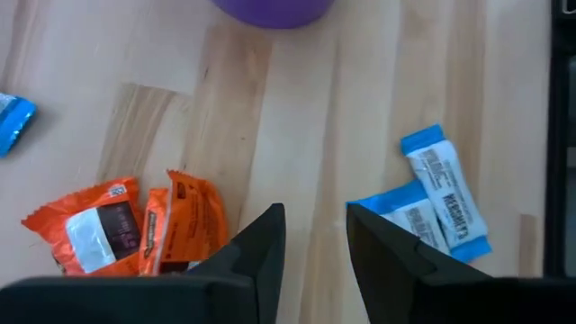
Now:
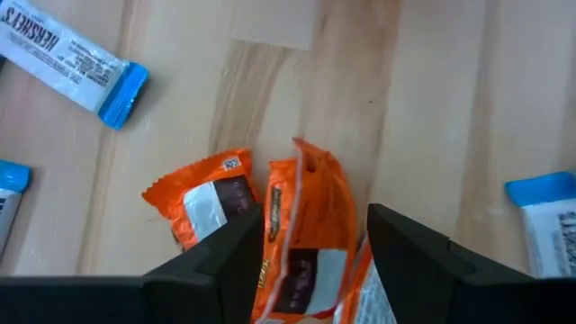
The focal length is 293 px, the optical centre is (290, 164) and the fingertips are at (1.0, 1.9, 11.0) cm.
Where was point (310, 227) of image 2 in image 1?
[179, 244]
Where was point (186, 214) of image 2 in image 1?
[68, 238]
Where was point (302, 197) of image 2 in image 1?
[172, 220]
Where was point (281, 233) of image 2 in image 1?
[154, 250]
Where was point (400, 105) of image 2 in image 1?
[267, 142]
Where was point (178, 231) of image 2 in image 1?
[59, 254]
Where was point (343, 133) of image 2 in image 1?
[219, 165]
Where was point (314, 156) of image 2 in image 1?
[186, 185]
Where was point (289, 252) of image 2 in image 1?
[160, 265]
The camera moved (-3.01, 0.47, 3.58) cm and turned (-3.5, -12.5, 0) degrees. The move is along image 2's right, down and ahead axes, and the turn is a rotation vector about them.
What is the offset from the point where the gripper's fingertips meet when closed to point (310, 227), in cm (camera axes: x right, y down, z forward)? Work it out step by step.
Same point in image 1: (179, 244)
Lens distortion: small
With the camera's turn undone = (179, 244) rotated by (3.5, 12.5, 0) degrees = (249, 221)
Disparity in x = 249 - 310 = -61 px
Pixels from centre = 249 - 290 = -41 px
Depth = (focal length × move right - pixels from centre × move ahead) / disparity = (293 × (-3.01) - (-41) × 3.58) / (-61) = (-881.93 - (-146.78)) / (-61) = -735.15 / (-61) = 12.1 cm
Right of the camera = (x - centre x) × depth / focal length = (310 - 290) × 12.1 / 293 = 0.8 cm
Down from the camera = (y - centre y) × depth / focal length = (227 - 164) × 12.1 / 293 = 2.6 cm
From the fingertips = (right, down, depth) - fingertips = (0.8, 2.6, 12.1) - (1.0, 1.9, 11.0) = (-0.2, 0.7, 1.1) cm
Between the fingers? maybe
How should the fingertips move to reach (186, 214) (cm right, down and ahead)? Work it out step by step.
Same point in image 1: (68, 238)
Lens distortion: small, but there's too little parallax to triangulate reliably
Depth by eye ≈ 12.9 cm
Right of the camera = (x - centre x) × depth / focal length = (186 - 290) × 12.9 / 293 = -4.6 cm
Down from the camera = (y - centre y) × depth / focal length = (214 - 164) × 12.9 / 293 = 2.2 cm
From the fingertips = (right, down, depth) - fingertips = (-4.6, 2.2, 12.9) - (1.0, 1.9, 11.0) = (-5.6, 0.3, 1.9) cm
Between the fingers? no
